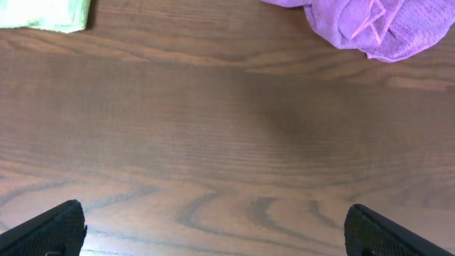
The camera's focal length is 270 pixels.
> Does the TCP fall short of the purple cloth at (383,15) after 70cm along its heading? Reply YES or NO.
NO.
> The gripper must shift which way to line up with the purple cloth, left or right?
Right, no doubt.
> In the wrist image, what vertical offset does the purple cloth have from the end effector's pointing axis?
That's 5.5cm up, gripper frame.
